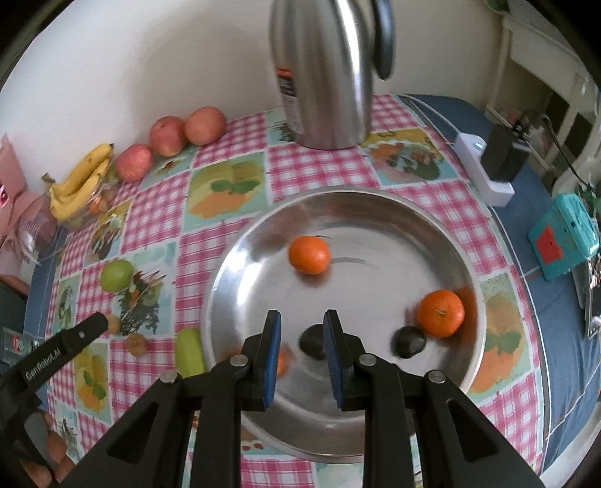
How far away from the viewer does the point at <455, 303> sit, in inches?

5.7 in

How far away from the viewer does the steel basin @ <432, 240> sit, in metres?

0.184 m

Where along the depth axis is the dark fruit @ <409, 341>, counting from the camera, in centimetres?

15.6 cm

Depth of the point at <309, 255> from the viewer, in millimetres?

191 mm

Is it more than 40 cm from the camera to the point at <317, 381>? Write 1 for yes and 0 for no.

0

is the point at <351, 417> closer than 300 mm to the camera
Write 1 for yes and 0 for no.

1

